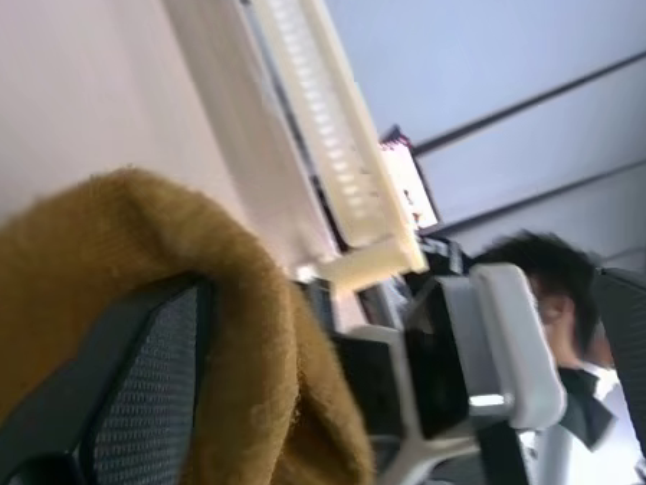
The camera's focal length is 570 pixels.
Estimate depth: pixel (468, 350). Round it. 0.14 metres
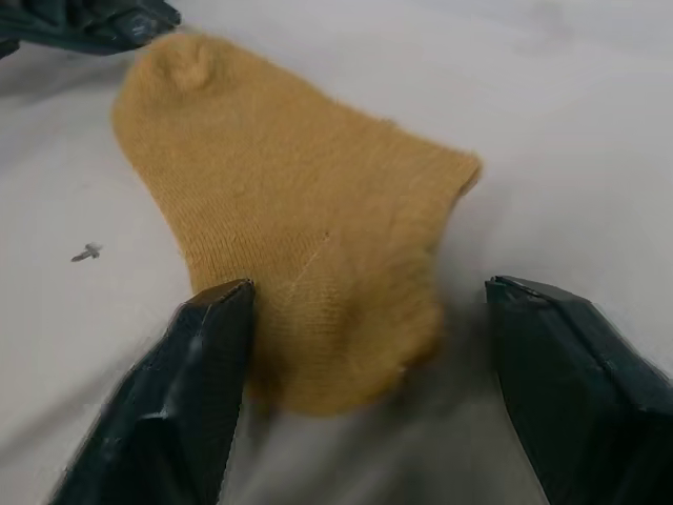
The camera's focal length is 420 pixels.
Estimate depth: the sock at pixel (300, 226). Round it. 0.11 metres
